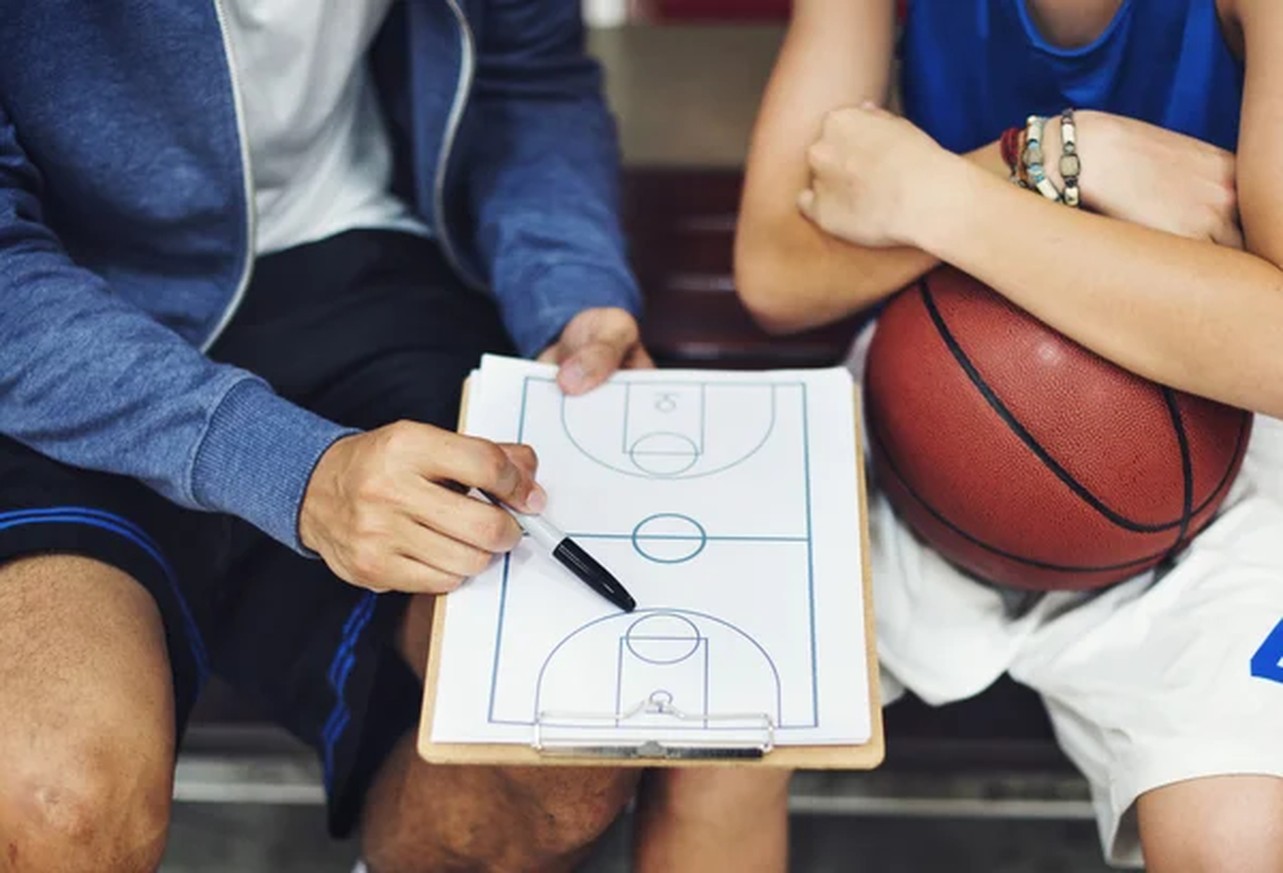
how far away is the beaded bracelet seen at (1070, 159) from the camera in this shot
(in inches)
47.9 in
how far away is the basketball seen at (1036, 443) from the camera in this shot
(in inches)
46.9 in
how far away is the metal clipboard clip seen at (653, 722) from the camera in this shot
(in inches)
43.3 in
